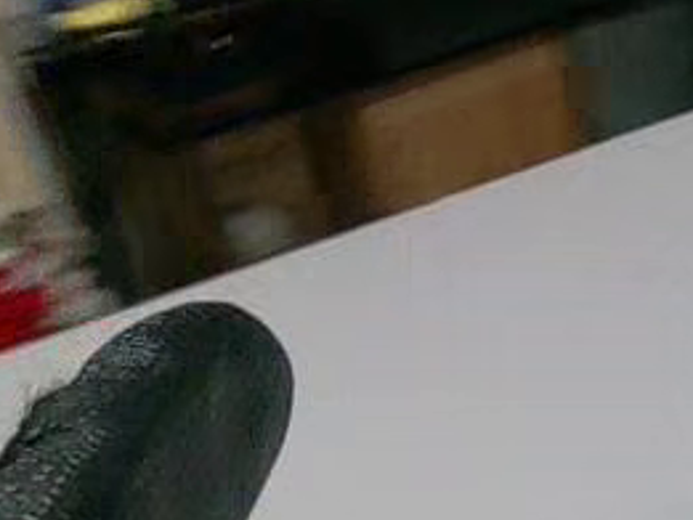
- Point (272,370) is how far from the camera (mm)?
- I'd estimate 101 millimeters.
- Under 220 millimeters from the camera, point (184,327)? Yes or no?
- yes
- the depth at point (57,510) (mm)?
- I'd estimate 70 millimeters.
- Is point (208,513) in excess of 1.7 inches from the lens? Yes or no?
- yes
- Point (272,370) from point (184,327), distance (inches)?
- ~0.4 inches
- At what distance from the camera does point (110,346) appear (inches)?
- That's 3.6 inches.
